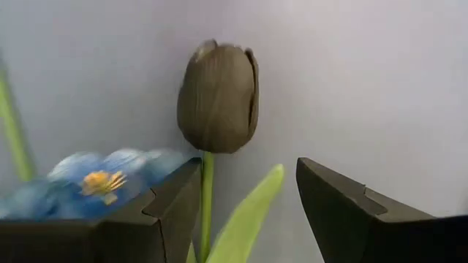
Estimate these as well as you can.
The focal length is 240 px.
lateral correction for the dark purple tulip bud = left
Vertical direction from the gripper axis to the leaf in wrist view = down
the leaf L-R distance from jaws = left by 0.1 centimetres
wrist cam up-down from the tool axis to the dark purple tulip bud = up by 3.6 centimetres
